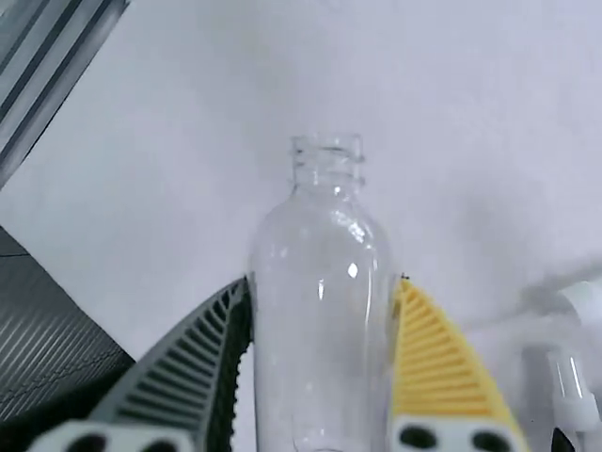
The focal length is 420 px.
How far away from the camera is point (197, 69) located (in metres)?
0.321

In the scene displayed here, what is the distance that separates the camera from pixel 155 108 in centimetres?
32.7

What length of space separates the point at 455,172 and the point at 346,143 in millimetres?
75

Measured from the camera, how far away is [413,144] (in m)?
0.287

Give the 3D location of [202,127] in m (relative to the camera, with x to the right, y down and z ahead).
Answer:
(-0.075, -0.074, 0.318)

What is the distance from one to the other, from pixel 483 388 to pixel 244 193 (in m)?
0.243

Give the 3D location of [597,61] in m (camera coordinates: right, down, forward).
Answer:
(0.187, -0.104, 0.267)

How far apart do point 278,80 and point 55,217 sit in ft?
0.689

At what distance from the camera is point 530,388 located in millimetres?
264

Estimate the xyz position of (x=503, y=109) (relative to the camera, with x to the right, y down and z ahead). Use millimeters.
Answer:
(131, -76, 277)

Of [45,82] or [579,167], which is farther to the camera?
[45,82]

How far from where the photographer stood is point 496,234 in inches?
10.76

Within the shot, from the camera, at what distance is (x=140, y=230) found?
0.326 m

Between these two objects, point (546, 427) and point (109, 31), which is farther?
point (109, 31)

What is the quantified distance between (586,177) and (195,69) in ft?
0.912

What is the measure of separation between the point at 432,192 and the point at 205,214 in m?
0.162

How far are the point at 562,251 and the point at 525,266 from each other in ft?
0.077

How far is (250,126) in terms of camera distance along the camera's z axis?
0.310m

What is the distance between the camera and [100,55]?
13.42 inches

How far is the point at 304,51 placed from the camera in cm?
30.6
